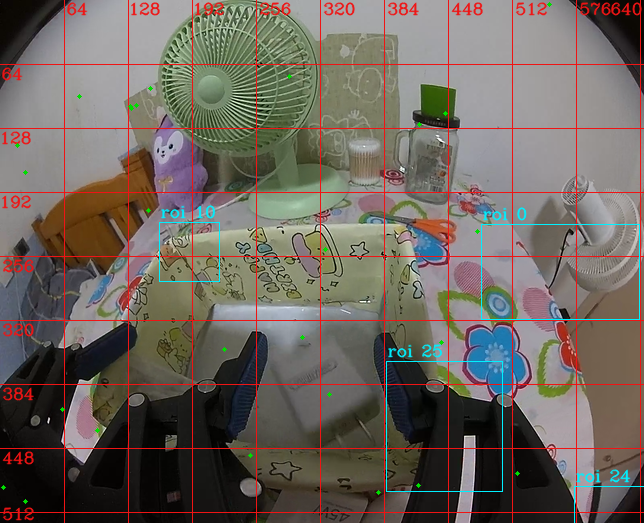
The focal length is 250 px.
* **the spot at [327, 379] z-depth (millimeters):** 191
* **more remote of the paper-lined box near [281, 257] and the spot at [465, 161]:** spot at [465, 161]
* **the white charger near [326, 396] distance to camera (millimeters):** 182
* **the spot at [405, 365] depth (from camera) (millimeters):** 89
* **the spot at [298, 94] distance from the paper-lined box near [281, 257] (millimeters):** 179
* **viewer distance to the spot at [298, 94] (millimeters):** 211
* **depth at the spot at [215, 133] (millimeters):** 247
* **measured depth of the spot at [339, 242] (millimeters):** 177
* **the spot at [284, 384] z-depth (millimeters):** 193
